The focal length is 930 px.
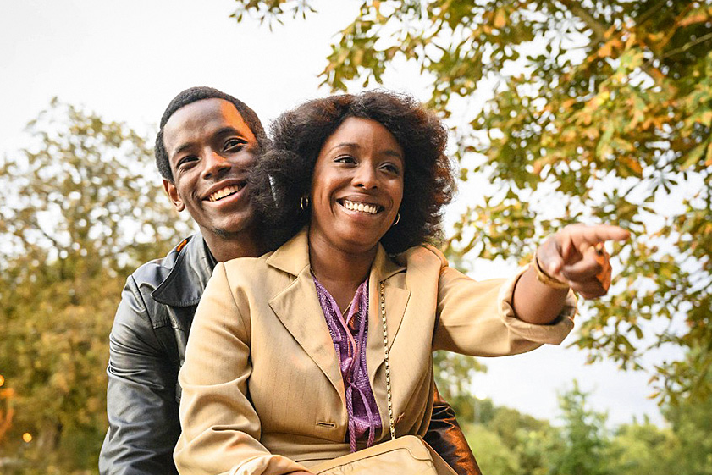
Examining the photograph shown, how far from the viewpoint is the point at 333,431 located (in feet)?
5.73

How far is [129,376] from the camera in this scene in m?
2.33

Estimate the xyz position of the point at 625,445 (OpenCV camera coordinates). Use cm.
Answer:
(782, 605, 2720)

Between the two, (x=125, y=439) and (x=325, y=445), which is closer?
(x=325, y=445)

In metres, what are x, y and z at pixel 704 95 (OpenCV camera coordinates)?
(1.68, -0.69, 4.53)

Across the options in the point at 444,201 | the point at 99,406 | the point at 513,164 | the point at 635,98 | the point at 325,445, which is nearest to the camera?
the point at 325,445

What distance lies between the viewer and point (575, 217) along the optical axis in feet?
18.7

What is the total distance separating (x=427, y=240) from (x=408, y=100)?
33 centimetres

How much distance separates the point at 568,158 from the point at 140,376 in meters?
3.56

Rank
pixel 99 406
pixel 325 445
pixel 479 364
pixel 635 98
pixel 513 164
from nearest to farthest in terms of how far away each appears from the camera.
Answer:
1. pixel 325 445
2. pixel 635 98
3. pixel 513 164
4. pixel 99 406
5. pixel 479 364

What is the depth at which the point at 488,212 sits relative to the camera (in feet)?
18.4

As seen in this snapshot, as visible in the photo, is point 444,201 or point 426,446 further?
point 444,201

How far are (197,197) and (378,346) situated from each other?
2.44ft

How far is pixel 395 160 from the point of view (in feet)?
6.36

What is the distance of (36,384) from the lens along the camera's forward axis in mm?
15102

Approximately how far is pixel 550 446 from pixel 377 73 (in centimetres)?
1771

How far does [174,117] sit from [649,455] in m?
25.6

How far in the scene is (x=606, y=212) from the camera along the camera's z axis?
5592 mm

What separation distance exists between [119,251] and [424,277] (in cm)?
1398

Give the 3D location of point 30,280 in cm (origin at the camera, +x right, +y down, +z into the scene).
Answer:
(-538, 71, 1543)

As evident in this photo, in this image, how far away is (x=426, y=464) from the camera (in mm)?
1657

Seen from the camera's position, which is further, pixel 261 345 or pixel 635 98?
pixel 635 98

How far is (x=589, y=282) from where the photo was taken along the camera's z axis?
1541 mm
